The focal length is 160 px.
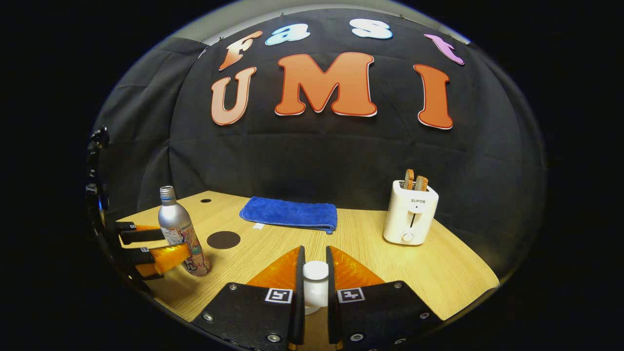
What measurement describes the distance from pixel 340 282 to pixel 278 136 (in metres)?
0.566

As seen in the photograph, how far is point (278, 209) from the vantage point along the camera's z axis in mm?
536

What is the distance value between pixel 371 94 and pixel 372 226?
494 millimetres

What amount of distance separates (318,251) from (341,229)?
0.133 m

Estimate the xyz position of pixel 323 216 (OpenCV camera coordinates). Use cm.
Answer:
(3.3, 13.5, 49.0)

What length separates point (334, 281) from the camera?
0.083 m

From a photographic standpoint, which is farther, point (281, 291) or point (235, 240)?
point (235, 240)

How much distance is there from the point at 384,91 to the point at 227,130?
0.670 meters

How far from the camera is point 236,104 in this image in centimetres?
55.8

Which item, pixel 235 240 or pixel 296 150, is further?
pixel 296 150

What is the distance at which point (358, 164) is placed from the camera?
52.0 cm

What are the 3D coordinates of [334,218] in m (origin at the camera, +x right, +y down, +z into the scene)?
(0.070, 0.140, 0.487)

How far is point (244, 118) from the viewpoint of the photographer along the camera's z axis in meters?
0.567

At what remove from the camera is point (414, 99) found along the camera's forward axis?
0.377 metres

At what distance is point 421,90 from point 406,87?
5.9 centimetres

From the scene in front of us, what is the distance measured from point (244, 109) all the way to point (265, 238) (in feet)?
1.866

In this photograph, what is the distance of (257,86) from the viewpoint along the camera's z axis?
1.683 feet

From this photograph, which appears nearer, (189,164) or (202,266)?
(202,266)

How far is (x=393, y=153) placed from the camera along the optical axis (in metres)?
0.473

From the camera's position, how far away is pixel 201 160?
27.78 inches

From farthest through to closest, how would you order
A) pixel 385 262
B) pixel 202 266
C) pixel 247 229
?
1. pixel 247 229
2. pixel 385 262
3. pixel 202 266

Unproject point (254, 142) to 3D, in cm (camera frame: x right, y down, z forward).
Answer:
(-24.2, -17.7, 59.0)

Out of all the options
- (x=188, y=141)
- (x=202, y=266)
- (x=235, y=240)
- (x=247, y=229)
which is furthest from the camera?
(x=188, y=141)
